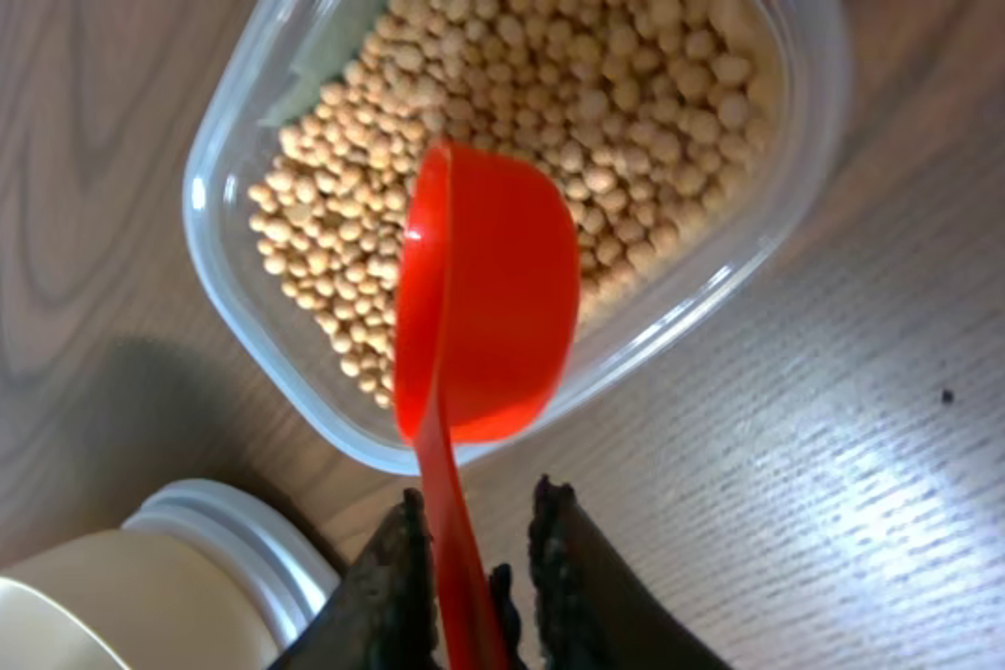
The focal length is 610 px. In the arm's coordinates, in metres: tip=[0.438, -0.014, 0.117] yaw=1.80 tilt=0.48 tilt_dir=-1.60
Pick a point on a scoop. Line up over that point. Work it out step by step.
Scoop: pixel (488, 300)
Spot straight below the gripper: (572, 414)
Gap right in the image ~ -0.010 m
Gap up in the image ~ 0.033 m
Image right, in the arm's axes = (cos(yaw), sin(yaw)) = (cos(1.80), sin(1.80)) = (-0.227, 0.974)
Image up, in the arm's axes = (-sin(yaw), cos(yaw)) = (-0.974, -0.227)
Move = gap right * image right + gap up * image up = -0.010 * (-0.227, 0.974) + 0.033 * (-0.974, -0.227) = (-0.030, -0.017) m
Target = tip + move = (0.438, -0.014) + (-0.030, -0.017) = (0.408, -0.031) m
Distance to move = sqrt((-0.030)**2 + (-0.017)**2) = 0.034 m
Lined up before moving (within 0.02 m)? 0.034 >= 0.02, so no
